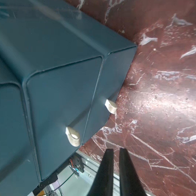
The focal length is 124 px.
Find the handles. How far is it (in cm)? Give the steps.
Location: (73, 134)
Endpoints: (69, 126), (77, 146)
Size in pixels = √((77 − 69)² + (146 − 126)²) = 22 px
Real size ≈ 2.5 cm
Depth = focal length × real size ÷ size in pixels = 124 × 2.5 ÷ 22 = 14.1 cm
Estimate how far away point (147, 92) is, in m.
0.20
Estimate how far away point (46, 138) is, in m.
0.12
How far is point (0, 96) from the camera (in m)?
0.07
